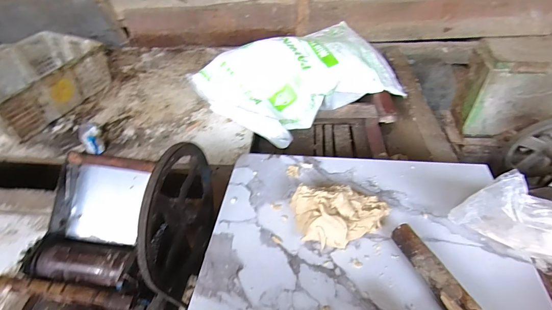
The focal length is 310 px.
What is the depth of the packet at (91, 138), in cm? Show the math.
Endpoints: (92, 123), (92, 154)
True size ≈ 10.3 cm
Apparent size = 154 - 123 = 31 px
Depth = focal length · true size / apparent size = 310 · 10.3 / 31 = 103.0 cm
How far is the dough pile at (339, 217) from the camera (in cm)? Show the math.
Endpoints: (289, 207), (390, 209)
True size ≈ 16.3 cm
Apparent size = √((390 - 289)² + (209 - 207)²) = 101 px
Depth = focal length · true size / apparent size = 310 · 16.3 / 101 = 50.0 cm
